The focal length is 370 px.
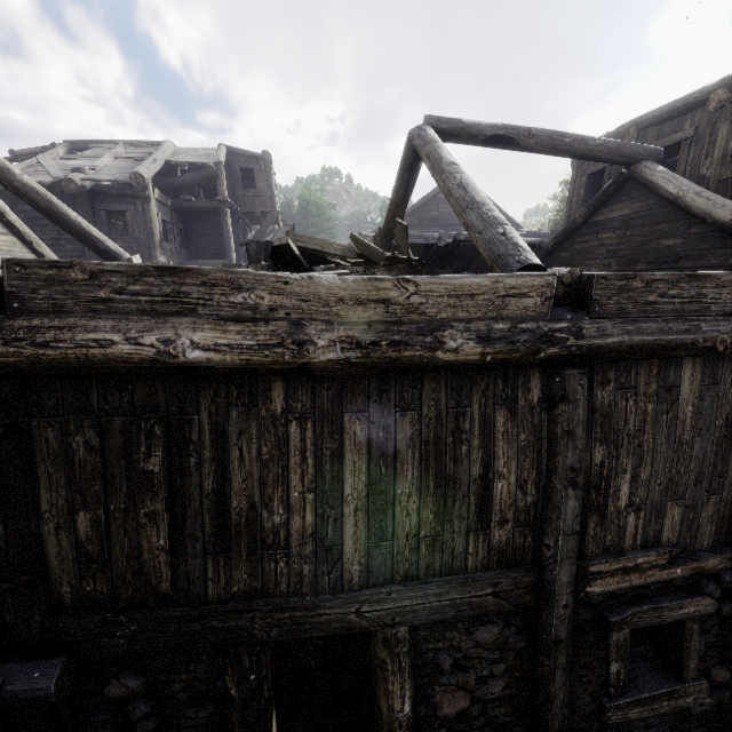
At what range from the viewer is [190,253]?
1927 centimetres

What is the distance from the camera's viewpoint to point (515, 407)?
11.3ft

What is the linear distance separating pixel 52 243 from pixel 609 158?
1821 centimetres

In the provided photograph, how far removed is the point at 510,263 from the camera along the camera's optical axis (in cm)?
379

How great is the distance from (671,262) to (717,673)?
6.38 metres

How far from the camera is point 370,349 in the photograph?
3029 millimetres

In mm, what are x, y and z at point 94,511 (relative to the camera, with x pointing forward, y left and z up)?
(2924, 2170, -1165)

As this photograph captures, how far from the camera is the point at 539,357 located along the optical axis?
3311 mm

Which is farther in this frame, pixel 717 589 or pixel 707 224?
pixel 707 224

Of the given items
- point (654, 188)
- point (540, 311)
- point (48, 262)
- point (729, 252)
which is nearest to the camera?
point (48, 262)

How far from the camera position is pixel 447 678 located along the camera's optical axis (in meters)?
3.76

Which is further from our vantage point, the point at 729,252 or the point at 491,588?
the point at 729,252

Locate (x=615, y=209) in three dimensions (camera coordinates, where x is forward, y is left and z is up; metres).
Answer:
(8.28, -5.65, 3.53)

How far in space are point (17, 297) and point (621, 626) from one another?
20.6 feet

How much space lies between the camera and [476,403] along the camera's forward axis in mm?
3381

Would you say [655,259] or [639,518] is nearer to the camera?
[639,518]

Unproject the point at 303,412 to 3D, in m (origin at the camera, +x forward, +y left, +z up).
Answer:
(3.14, 0.54, -0.40)

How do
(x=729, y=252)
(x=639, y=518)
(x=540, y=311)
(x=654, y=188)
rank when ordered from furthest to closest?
(x=654, y=188) > (x=729, y=252) > (x=639, y=518) > (x=540, y=311)

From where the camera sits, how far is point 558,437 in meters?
3.45

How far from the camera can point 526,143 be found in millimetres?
7465

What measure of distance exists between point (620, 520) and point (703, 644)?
2072 millimetres

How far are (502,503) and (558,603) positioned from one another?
47.1 inches

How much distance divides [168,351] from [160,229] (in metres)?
15.5
